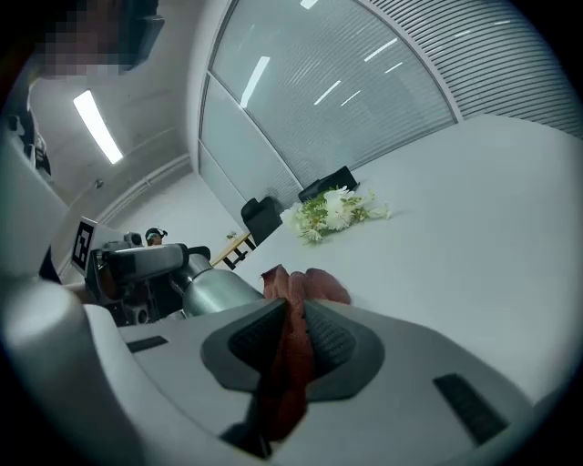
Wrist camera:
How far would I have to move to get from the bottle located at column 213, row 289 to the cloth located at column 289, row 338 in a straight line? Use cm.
7.7 centimeters
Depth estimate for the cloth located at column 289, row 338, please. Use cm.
9.2 centimeters
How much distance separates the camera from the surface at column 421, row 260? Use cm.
10.5 centimeters
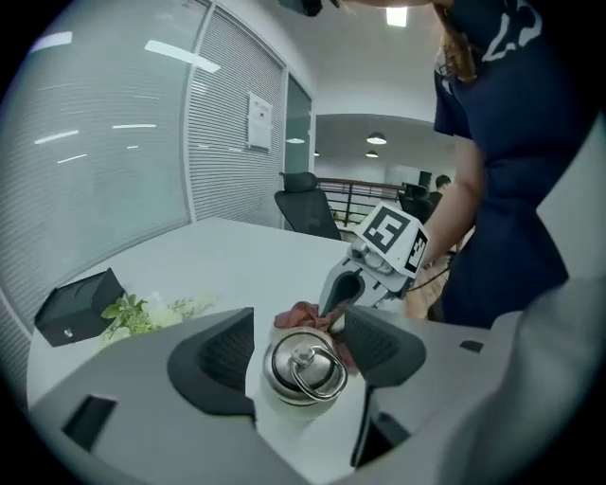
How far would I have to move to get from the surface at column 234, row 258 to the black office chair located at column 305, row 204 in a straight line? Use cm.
68.5 centimeters
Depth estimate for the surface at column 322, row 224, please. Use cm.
103.5 centimeters
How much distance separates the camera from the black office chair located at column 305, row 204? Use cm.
98.0 centimeters
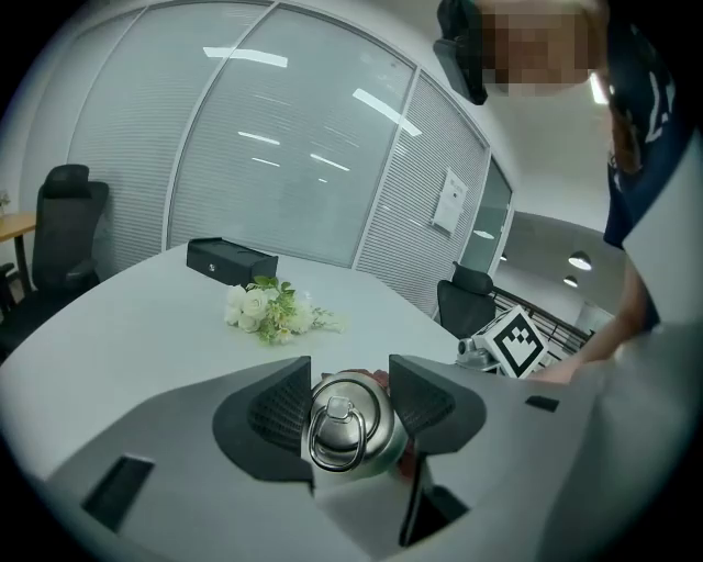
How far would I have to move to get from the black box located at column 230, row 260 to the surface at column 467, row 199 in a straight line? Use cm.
179.6 centimeters
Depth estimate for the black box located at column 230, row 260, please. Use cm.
36.2 centimeters
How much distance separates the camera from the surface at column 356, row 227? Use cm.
98.8 centimeters
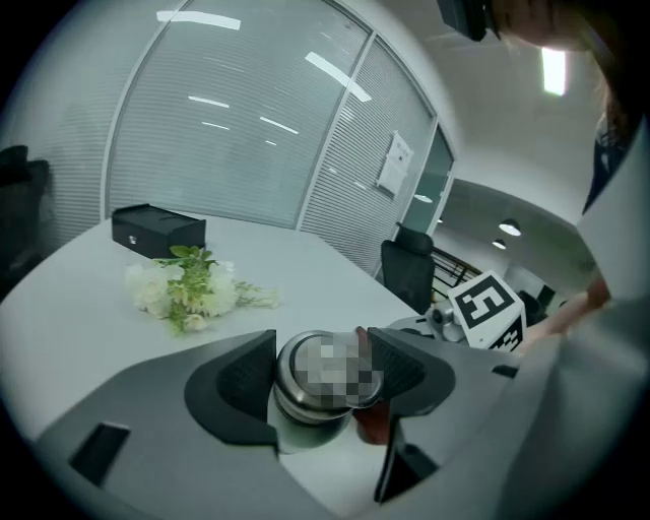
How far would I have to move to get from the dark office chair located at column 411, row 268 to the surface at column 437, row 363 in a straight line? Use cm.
95.5 centimeters
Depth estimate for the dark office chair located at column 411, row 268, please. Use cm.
86.1 centimeters
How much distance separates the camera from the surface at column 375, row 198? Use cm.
118.4 centimeters
